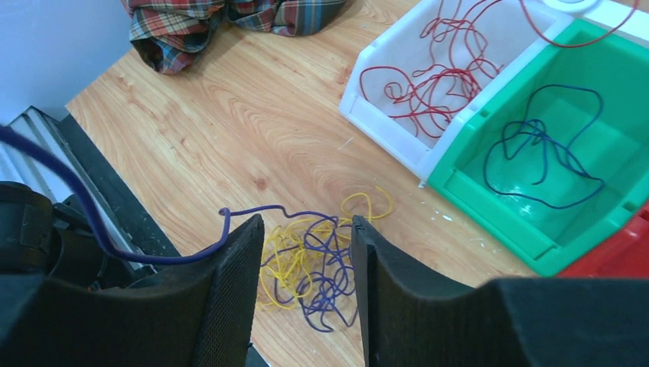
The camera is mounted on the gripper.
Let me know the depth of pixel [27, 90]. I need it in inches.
About 19.3 in from the camera.
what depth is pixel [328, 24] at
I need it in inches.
It's roughly 17.4 in from the lens.
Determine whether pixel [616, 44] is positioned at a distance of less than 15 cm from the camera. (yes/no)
no
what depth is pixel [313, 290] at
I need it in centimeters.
Depth: 31.0 cm.
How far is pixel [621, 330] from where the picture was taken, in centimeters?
Somewhere near 3.0 cm.
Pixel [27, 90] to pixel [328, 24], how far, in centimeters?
roughly 46.1 cm
